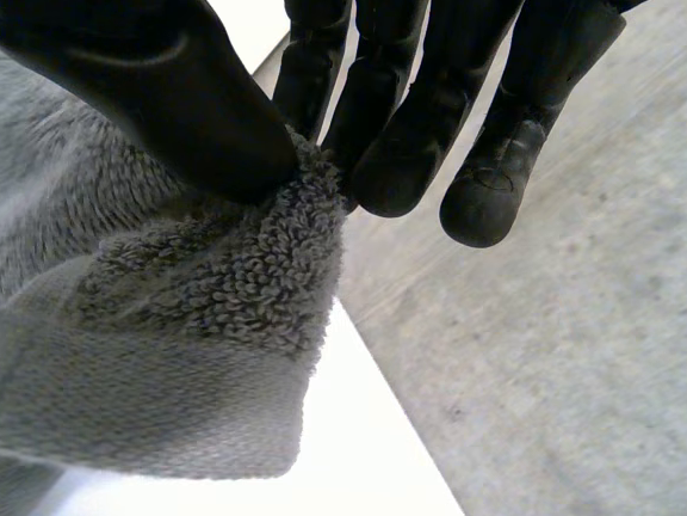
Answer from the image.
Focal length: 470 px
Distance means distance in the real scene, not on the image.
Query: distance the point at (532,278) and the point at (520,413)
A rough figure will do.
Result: Just about 0.19m.
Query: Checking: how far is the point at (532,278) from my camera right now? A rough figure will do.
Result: It's 0.69m away.
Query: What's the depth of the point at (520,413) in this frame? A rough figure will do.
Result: 0.68m or so.
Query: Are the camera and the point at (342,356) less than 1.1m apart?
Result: yes
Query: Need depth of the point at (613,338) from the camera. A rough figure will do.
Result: Its depth is about 0.63m.
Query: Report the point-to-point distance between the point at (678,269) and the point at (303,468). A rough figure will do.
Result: My estimate is 0.53m.
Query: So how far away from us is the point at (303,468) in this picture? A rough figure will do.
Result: 0.55m.
